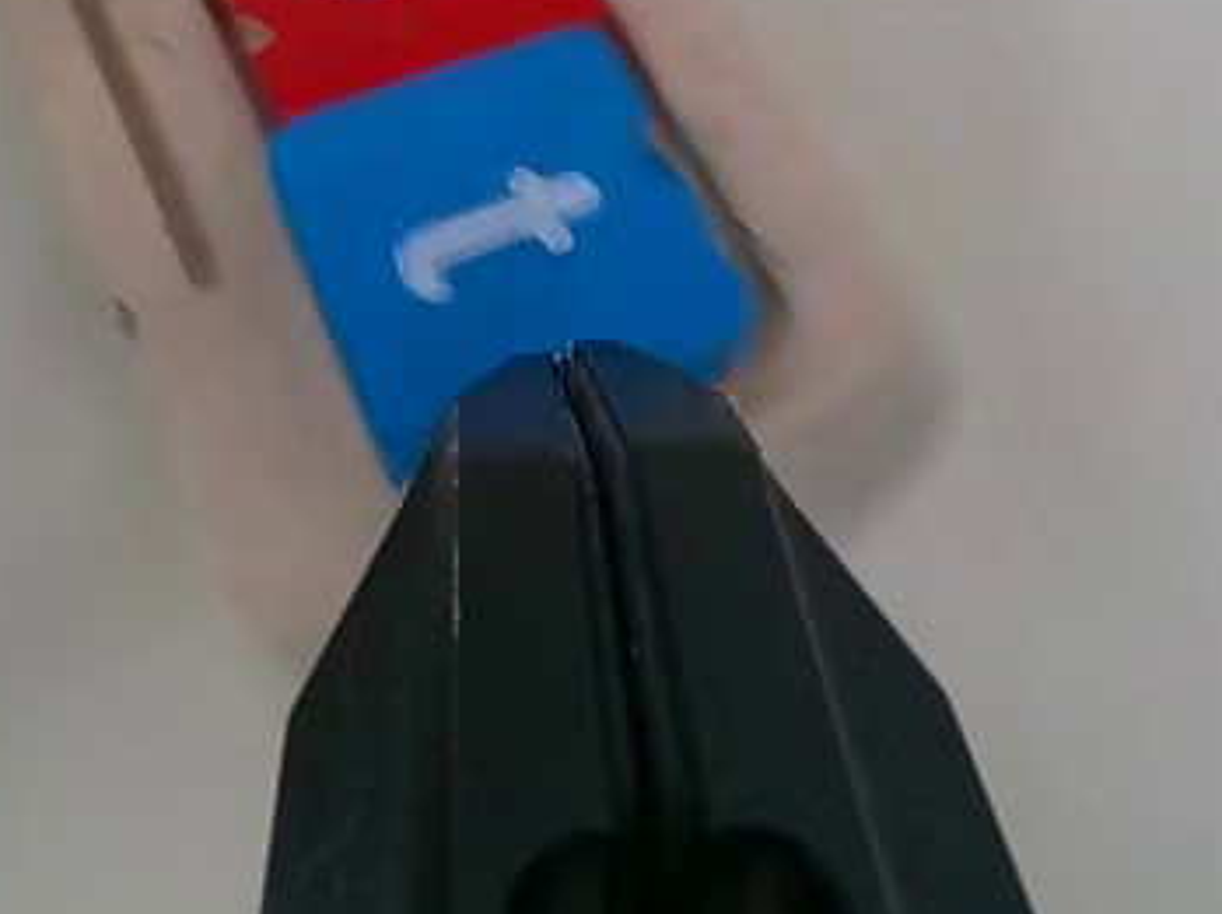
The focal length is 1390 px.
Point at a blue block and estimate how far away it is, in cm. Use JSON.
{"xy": [488, 211], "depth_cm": 10.5}
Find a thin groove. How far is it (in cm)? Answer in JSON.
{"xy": [183, 229], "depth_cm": 11.3}
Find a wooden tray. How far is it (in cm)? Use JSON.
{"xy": [145, 110], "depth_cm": 11.9}
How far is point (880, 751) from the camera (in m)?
0.062
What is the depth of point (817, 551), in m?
0.074
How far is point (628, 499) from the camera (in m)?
0.071
